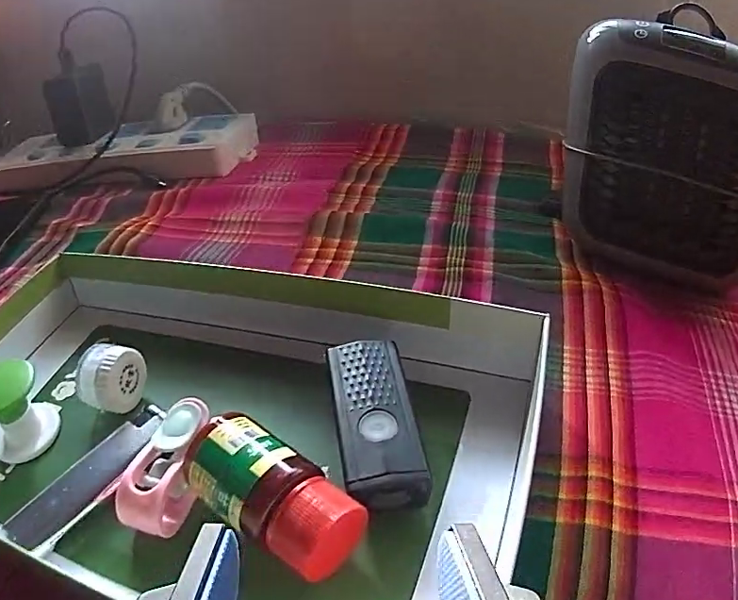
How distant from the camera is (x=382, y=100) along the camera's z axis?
47.7cm

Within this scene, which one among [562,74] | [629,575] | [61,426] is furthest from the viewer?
[562,74]

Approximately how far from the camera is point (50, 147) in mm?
465

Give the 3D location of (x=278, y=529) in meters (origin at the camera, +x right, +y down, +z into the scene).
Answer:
(-0.025, 0.065, 0.153)

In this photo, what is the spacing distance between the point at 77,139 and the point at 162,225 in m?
0.178

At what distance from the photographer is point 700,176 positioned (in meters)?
0.248

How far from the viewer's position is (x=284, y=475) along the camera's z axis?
16.1 centimetres

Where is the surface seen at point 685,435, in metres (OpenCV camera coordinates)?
(0.129, 0.050, 0.205)

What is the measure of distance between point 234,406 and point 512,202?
0.230 m

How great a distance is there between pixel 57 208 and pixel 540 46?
395 millimetres

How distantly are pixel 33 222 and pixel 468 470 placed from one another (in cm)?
36.7

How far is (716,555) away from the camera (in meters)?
0.162

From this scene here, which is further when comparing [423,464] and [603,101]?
[603,101]

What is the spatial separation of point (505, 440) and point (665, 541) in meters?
0.071

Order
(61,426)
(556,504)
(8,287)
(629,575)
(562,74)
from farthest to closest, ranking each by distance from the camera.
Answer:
(562,74) → (8,287) → (61,426) → (556,504) → (629,575)

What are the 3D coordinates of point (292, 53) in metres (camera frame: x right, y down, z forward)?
(-0.062, -0.216, 0.470)

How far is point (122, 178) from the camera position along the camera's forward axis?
42.8cm

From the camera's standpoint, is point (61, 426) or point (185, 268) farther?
point (185, 268)

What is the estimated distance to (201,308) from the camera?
0.263 meters

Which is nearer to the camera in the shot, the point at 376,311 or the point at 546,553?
the point at 546,553

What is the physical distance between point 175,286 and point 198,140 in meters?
0.195

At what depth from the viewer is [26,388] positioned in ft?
0.641

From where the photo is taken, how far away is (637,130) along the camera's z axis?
0.840 ft
